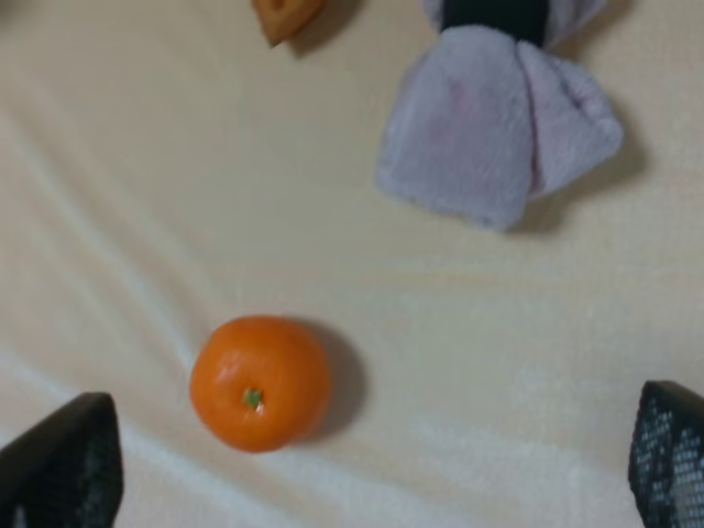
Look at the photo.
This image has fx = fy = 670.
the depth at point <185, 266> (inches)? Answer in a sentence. The distance from the camera to point <185, 266> is 15.5 in.
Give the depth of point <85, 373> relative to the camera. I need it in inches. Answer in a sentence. The depth of point <85, 373> is 15.7 in.
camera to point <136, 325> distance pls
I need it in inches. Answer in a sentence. The image puts point <136, 325> at a depth of 15.6 in.
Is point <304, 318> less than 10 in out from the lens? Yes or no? no
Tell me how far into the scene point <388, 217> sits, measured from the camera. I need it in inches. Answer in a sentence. Seen from the camera, point <388, 217> lies at a depth of 15.3 in.
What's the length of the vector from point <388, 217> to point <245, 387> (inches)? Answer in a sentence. Between point <388, 217> and point <245, 387>, the distance is 5.0 in.
